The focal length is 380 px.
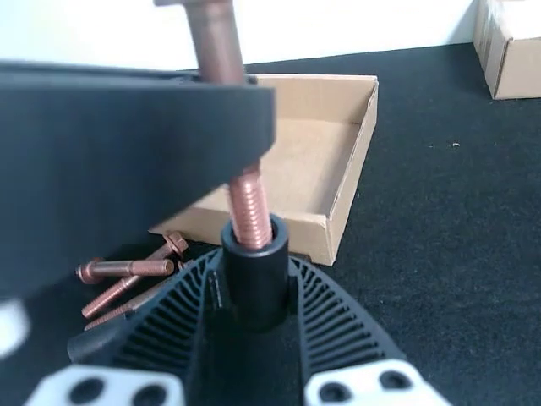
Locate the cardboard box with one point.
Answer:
[338,182]

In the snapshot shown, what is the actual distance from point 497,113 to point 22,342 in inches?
14.84

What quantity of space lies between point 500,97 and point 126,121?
341 mm

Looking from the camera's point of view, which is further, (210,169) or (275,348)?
(275,348)

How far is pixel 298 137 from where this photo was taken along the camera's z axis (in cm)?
33.1

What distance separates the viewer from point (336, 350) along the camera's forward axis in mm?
87

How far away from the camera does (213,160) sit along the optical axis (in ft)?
0.230

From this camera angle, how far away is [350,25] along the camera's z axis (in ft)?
1.306

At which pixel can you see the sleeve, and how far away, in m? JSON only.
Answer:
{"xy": [254, 296], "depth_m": 0.115}

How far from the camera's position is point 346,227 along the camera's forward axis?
0.836 ft

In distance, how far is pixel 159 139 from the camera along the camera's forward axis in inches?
2.34

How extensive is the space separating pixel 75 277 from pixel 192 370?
220 mm

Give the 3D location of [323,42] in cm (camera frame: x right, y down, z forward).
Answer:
(4.8, -17.5, 41.6)

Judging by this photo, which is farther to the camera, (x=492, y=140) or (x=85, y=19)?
(x=85, y=19)

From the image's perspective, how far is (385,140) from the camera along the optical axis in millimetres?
310

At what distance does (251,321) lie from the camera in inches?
4.86

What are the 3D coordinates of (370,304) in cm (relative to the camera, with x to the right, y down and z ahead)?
(5.1, 5.6, 21.4)

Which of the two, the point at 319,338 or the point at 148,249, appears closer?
the point at 319,338

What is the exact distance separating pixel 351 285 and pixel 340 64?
0.890ft
